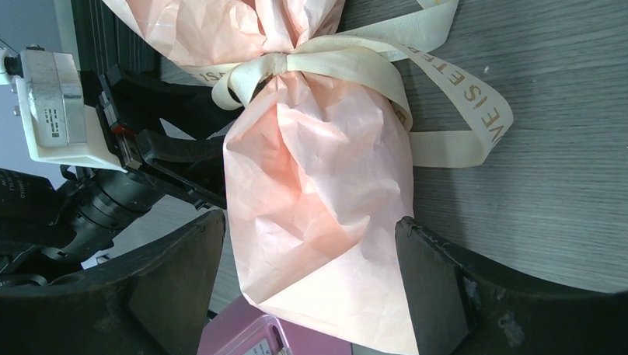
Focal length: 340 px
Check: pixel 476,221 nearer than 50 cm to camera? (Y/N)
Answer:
Y.
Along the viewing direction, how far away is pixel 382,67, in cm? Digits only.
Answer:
19.4
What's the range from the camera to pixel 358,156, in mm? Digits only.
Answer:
169
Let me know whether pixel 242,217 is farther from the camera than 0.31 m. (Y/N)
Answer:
N.
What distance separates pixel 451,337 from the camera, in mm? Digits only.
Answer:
88
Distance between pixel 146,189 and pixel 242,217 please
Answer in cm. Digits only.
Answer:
10.6
